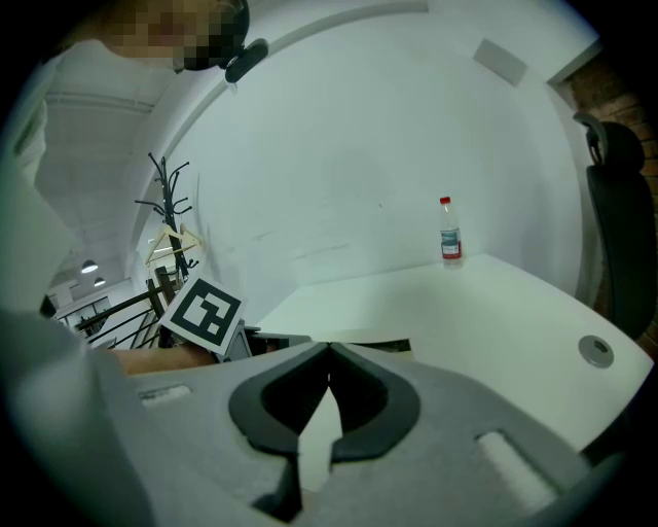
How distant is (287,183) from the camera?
646 mm

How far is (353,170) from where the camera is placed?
55.1cm

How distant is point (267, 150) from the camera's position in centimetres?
63.4

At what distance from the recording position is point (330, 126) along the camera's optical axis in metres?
0.525

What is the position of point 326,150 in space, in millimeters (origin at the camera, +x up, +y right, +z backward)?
(458, -12, -559)

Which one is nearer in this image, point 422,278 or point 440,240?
point 422,278

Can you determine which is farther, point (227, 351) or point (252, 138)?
point (252, 138)

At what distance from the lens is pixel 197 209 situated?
35.39 inches

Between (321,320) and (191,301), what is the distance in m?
0.333

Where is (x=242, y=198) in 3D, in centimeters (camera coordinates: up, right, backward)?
(34.7, -47.3, -74.4)

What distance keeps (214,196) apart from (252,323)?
0.881 m

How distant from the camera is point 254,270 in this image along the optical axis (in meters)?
0.830

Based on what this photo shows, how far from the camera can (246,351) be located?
14.2 cm

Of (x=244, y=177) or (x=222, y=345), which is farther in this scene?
(x=244, y=177)

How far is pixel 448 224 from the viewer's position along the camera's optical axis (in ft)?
1.331

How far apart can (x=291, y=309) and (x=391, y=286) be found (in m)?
0.347

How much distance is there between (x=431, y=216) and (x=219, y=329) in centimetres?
65.6

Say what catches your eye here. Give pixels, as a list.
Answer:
- dark chair [619, 242]
- case [360, 341]
